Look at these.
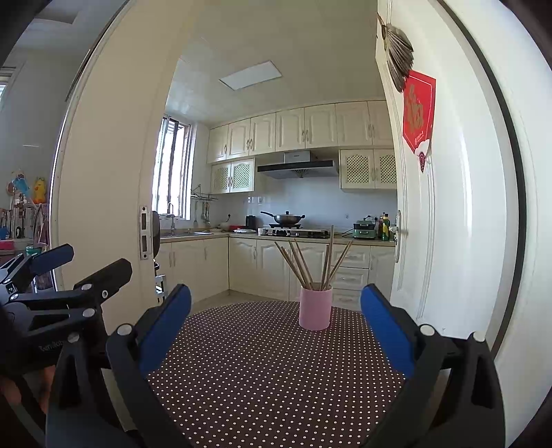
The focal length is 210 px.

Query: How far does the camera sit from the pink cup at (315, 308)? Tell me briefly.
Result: Around 47 centimetres.
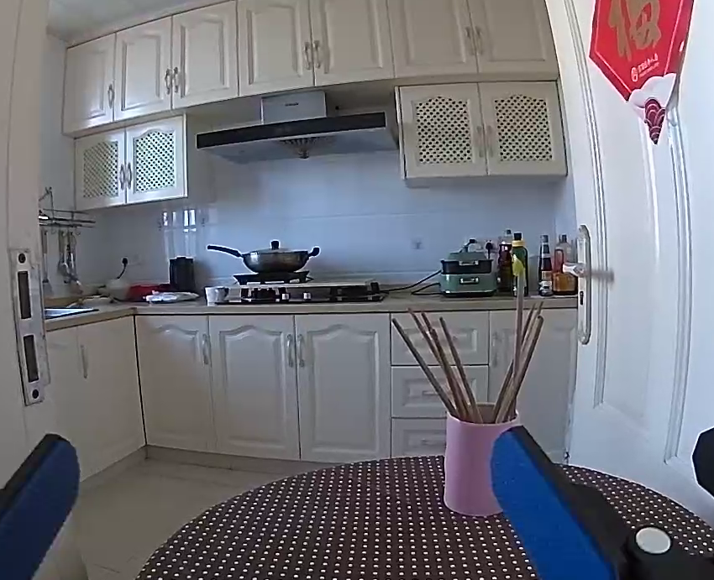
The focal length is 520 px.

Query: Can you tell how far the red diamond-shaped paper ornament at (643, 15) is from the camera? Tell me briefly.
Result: 63 centimetres, roughly.
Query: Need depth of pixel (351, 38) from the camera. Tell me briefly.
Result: 215 centimetres.
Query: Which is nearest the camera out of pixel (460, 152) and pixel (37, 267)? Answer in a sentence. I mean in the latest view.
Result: The nearer one is pixel (37, 267).
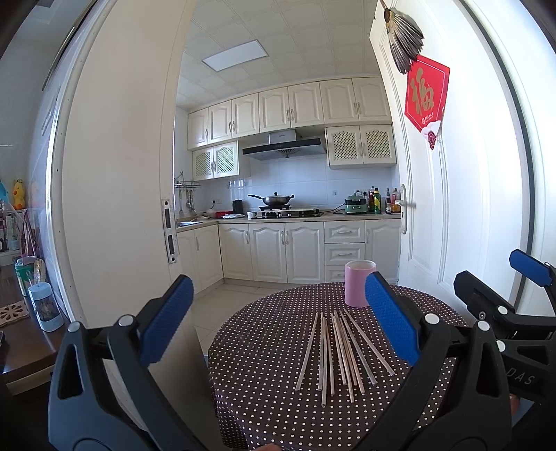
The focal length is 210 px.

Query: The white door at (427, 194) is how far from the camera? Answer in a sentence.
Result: That's 77 centimetres.
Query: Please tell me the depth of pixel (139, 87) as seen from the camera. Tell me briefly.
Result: Estimated at 44 centimetres.
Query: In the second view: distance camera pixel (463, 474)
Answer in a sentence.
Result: Pixel (463, 474) sits about 51 centimetres away.
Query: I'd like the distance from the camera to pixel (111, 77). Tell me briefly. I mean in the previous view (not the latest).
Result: 237 centimetres or so.
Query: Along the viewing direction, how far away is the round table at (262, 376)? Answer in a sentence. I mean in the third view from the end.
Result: It's roughly 30 centimetres from the lens.
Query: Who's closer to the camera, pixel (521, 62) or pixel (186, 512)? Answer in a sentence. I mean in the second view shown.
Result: Pixel (186, 512) is closer to the camera.
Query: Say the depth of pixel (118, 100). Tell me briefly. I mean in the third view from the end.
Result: 34 centimetres.
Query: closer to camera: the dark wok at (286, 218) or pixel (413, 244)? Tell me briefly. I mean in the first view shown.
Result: Looks like pixel (413, 244).
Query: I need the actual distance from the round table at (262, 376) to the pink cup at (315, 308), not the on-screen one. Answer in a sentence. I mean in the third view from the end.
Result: It's about 21 centimetres.
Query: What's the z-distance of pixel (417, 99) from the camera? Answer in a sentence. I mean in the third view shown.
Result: Pixel (417, 99) sits about 69 centimetres away.
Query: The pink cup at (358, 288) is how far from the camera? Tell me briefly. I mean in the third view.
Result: Somewhere near 54 centimetres.
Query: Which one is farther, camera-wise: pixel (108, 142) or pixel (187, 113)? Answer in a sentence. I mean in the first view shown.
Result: Pixel (187, 113) is the more distant one.
